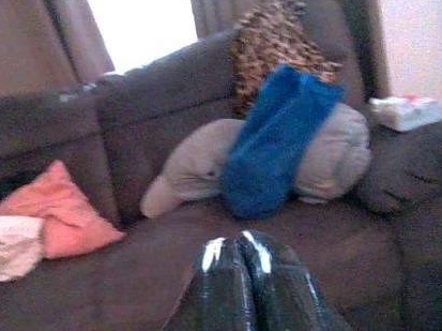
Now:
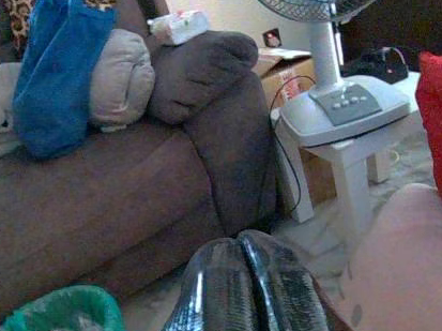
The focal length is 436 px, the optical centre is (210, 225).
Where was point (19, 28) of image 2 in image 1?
[243, 87]
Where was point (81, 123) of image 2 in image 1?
[284, 192]
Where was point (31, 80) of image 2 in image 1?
[249, 146]
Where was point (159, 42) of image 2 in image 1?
[379, 123]
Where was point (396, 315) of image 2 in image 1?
out of view
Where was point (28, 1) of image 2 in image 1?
[257, 64]
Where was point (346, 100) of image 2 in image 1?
out of view
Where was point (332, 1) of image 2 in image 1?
out of view
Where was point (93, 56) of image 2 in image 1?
[312, 131]
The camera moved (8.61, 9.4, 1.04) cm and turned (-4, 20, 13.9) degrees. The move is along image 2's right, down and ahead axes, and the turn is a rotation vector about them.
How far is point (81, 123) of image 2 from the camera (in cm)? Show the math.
In image 1: (284, 192)
Lens distortion: small
With the camera's turn undone = (284, 192) rotated by (4, -20, -13.9) degrees = (118, 163)
Parallax in y = 163 - 123 = 40 px
Pixels from centre = 163 - 225 = -62 px
Depth = (focal length * move down - pixels from centre * move ahead) / parallax = (436 * 9.4 - (-62) * 1.04) / 40 = (4098.4 - (-64.48)) / 40 = 4162.88 / 40 = 104.1 cm
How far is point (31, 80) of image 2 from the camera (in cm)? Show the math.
In image 1: (249, 146)
Lens distortion: small
With the camera's turn undone = (249, 146) rotated by (4, -20, -13.9) degrees = (69, 122)
Parallax in y = 122 - 80 = 42 px
Pixels from centre = 122 - 225 = -103 px
Depth = (focal length * move down - pixels from centre * move ahead) / parallax = (436 * 9.4 - (-103) * 1.04) / 42 = (4098.4 - (-107.12)) / 42 = 4205.52 / 42 = 100.1 cm
